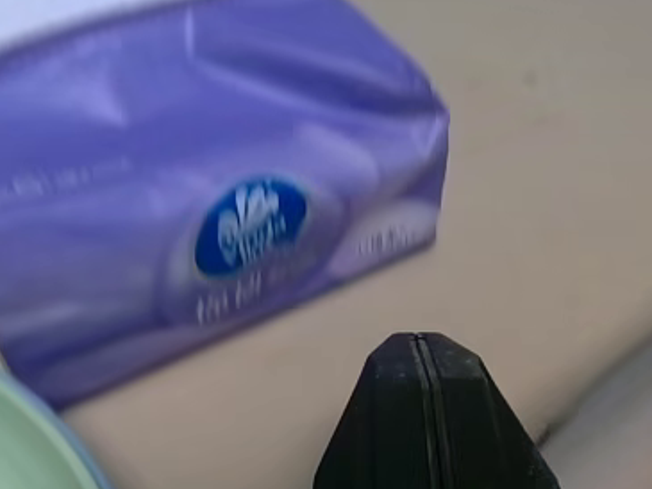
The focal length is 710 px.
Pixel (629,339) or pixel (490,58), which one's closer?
pixel (629,339)

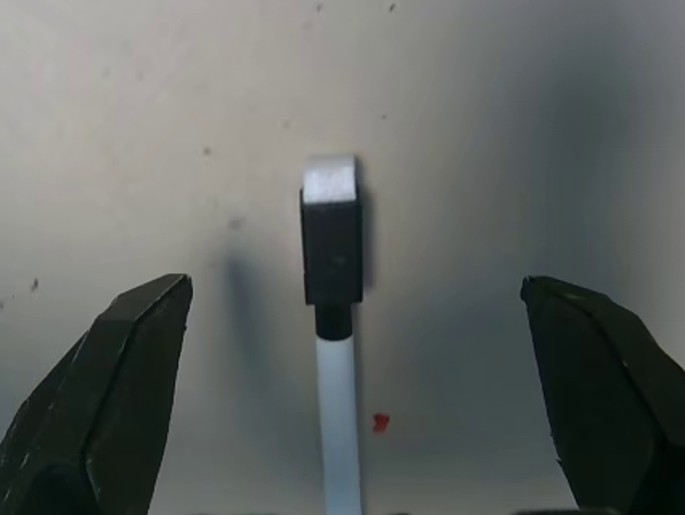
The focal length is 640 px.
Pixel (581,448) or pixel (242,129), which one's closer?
pixel (581,448)

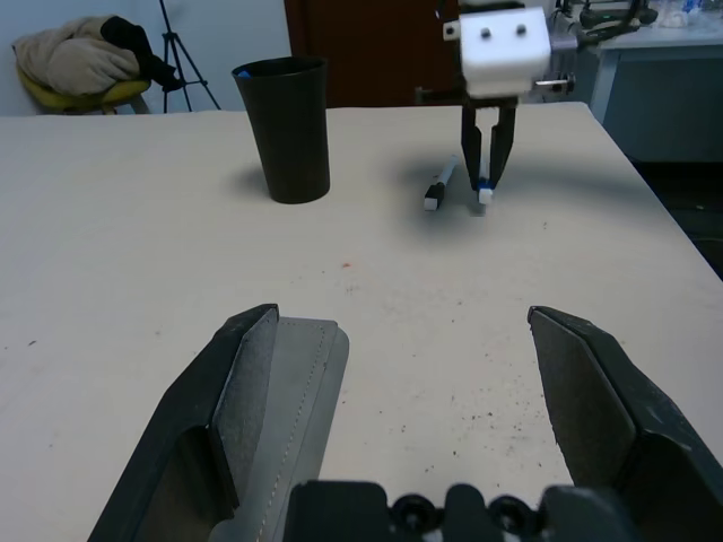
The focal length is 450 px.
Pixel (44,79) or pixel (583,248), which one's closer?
pixel (583,248)

